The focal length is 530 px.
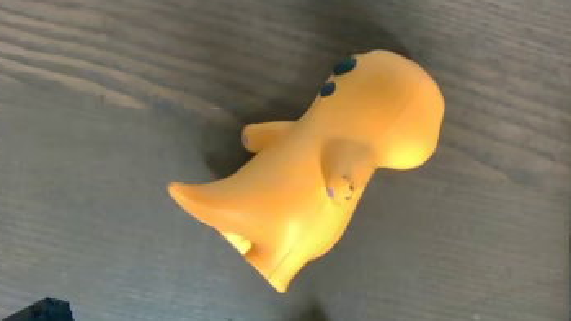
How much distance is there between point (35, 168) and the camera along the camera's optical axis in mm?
303

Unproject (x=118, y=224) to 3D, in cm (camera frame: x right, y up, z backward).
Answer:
(-9.1, -3.5, -29.9)

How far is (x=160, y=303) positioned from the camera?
0.955 feet

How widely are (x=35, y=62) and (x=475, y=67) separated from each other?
270 mm

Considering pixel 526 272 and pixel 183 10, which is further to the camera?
pixel 183 10

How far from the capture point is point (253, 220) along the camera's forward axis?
0.25 meters

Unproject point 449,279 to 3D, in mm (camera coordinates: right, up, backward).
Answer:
(95, -69, -303)

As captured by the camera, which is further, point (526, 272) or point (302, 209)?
point (526, 272)

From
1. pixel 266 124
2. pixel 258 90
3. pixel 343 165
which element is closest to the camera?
pixel 343 165

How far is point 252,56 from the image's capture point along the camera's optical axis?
1.069 ft

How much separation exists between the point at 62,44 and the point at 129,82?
0.05 m

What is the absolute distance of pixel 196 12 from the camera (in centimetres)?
33.0

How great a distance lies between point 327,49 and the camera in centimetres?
33.0

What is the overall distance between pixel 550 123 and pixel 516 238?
0.08 metres

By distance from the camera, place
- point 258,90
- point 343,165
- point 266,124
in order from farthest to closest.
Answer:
point 258,90, point 266,124, point 343,165

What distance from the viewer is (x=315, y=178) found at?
0.24m

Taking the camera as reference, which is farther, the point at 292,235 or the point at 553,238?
the point at 553,238

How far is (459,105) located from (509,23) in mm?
71

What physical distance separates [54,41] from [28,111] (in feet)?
0.15

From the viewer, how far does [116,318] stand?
0.946 ft

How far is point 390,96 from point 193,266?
0.14 m

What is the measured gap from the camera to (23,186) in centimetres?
30.0

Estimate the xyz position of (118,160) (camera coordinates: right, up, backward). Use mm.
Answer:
(-94, 0, -307)
